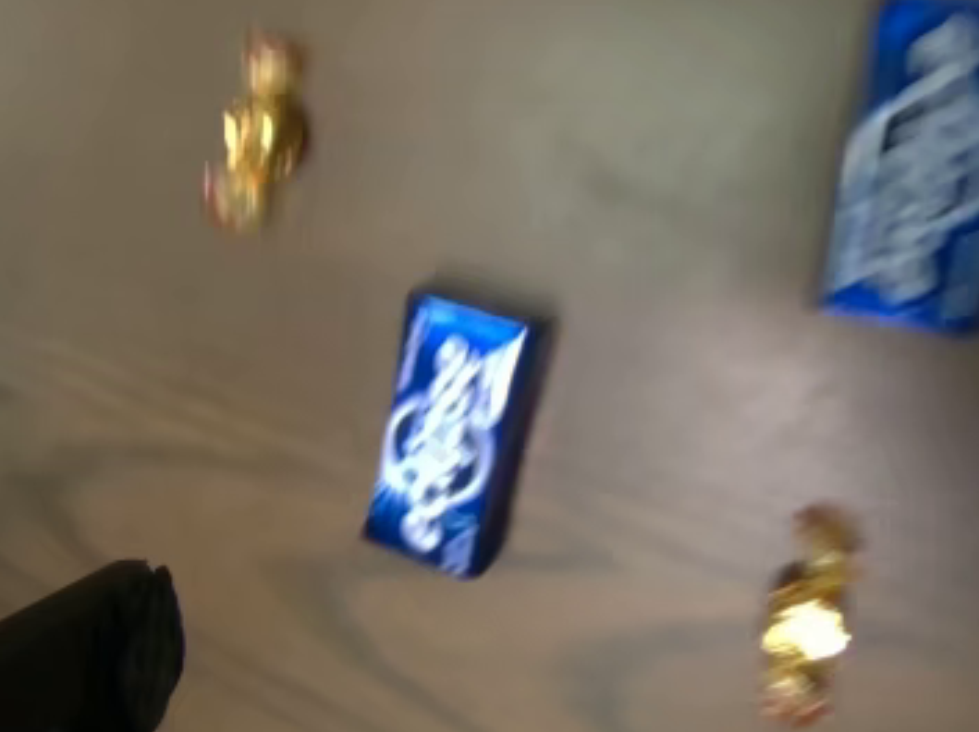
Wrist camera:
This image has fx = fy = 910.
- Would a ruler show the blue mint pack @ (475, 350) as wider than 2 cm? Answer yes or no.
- Yes.
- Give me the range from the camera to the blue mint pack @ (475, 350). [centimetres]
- Around 24.8 cm.
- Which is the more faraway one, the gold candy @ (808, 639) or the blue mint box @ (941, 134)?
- That's the gold candy.
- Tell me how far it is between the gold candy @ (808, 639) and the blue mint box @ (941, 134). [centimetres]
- Looks like 13.9 cm.
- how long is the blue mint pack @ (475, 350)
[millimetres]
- That's around 76 mm.
